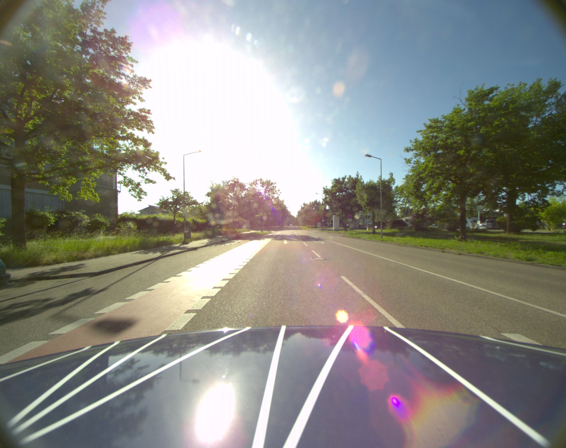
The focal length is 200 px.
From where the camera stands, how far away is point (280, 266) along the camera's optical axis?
8120 mm

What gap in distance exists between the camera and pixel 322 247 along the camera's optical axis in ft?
48.1

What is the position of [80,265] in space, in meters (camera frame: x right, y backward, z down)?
(-9.13, -8.90, 1.73)

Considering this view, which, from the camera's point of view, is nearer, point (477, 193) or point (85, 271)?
point (85, 271)

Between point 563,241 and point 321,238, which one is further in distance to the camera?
point 321,238

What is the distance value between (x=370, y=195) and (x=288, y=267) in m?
21.5

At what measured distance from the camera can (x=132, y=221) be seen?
23.4 metres

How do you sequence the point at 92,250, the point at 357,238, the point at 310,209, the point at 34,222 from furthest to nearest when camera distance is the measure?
the point at 310,209 > the point at 357,238 > the point at 34,222 > the point at 92,250

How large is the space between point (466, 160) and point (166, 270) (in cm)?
1905

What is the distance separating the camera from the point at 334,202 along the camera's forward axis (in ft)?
115

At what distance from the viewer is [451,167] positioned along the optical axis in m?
12.0

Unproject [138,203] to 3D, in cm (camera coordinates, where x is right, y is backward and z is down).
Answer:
(-1064, -1449, -168)

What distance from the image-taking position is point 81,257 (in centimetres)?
952

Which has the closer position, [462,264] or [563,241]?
[462,264]

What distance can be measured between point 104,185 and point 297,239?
73.9 ft

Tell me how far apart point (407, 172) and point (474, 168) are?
6101 millimetres

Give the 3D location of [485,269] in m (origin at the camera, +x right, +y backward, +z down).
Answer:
(7.82, -7.72, 1.69)

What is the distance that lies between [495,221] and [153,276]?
95.6 ft

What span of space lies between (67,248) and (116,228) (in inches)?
551

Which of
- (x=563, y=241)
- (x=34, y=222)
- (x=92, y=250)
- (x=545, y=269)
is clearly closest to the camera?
(x=545, y=269)

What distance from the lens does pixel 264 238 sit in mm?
24542

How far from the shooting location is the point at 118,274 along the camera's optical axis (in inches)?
301

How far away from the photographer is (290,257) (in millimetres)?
10394
